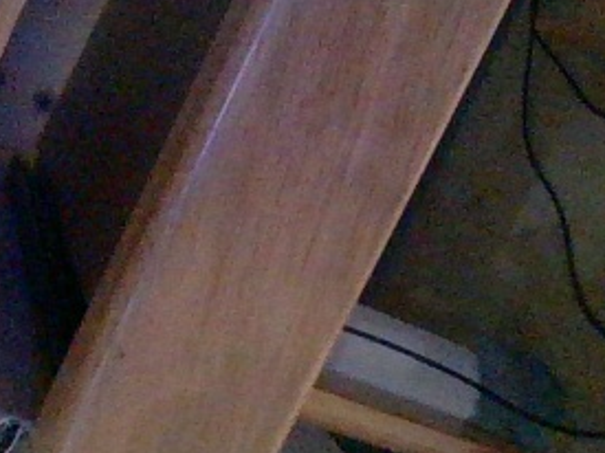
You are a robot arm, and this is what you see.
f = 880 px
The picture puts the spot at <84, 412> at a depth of 16.0 centimetres.
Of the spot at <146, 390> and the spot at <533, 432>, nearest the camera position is the spot at <146, 390>.
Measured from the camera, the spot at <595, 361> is 92.3 centimetres away.
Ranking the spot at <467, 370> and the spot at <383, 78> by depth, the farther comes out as the spot at <467, 370>.
